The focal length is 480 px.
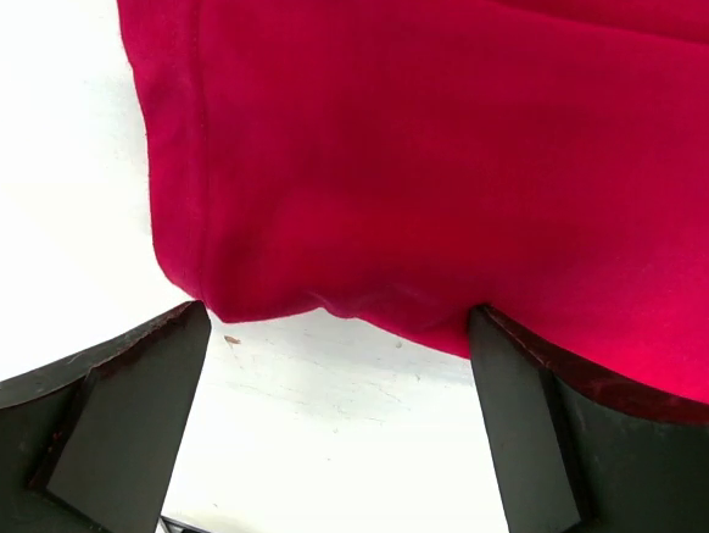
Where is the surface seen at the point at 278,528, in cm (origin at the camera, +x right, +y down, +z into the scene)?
(-4.7, 16.2, 29.5)

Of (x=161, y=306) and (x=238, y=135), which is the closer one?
(x=238, y=135)

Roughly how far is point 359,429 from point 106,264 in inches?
4.94

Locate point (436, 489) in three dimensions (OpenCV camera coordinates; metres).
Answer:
(0.037, 0.101, 0.217)

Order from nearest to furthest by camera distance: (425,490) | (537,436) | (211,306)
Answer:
(537,436) → (211,306) → (425,490)

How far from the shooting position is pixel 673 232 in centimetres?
11.7

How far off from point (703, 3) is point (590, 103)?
26 mm

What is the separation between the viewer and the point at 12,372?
0.899 feet

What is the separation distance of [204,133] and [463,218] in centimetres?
7.7

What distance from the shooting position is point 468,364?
16.5 centimetres

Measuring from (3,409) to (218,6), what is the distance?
99mm

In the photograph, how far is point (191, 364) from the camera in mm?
139

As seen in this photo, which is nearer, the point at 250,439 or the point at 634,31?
the point at 634,31

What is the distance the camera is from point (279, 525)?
0.955 ft

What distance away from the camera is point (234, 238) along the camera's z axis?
5.84 inches

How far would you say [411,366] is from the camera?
0.17 meters

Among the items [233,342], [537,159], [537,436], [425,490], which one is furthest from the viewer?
[425,490]

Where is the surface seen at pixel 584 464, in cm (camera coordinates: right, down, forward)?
(3.6, 3.1, 7.5)

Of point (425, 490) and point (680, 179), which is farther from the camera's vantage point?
point (425, 490)

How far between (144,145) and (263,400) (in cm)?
12.1

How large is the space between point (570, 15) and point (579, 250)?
2.20 inches

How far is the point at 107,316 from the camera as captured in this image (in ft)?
0.69

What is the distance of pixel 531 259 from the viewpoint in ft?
0.42
